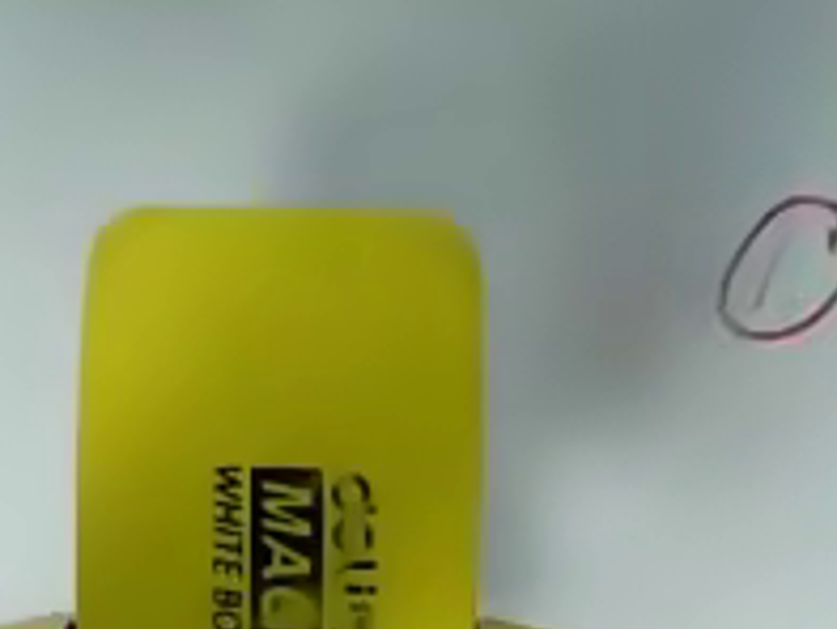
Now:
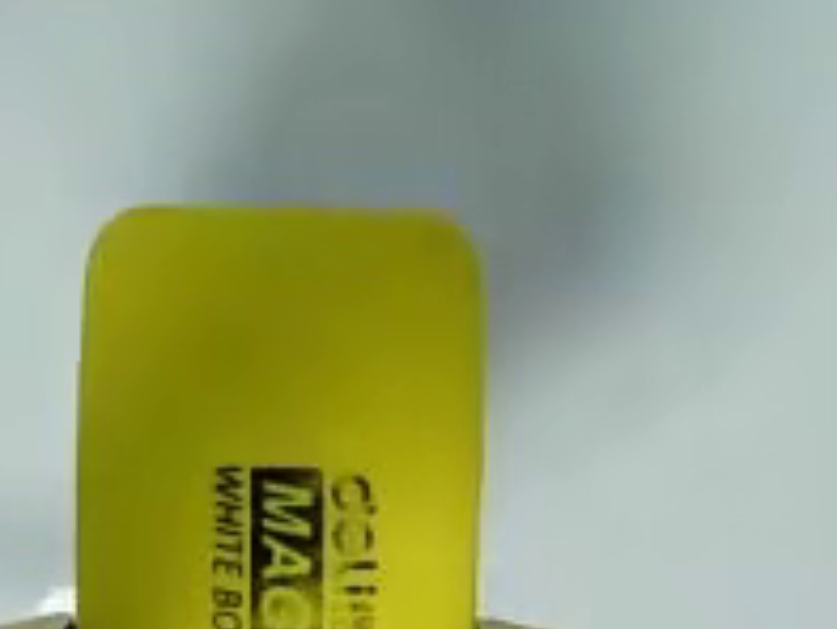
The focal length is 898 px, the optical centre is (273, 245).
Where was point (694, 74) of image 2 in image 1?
out of view
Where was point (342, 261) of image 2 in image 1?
moved
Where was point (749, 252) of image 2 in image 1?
out of view
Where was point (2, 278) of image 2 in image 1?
out of view
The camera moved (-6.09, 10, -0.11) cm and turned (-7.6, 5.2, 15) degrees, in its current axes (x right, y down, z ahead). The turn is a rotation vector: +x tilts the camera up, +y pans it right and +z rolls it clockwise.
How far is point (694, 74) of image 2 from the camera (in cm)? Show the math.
Same point in image 1: out of view, so can't triangulate
Depth ~ 19.2 cm
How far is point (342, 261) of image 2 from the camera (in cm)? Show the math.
Same point in image 1: it moved, so can't triangulate
Depth ~ 10.1 cm
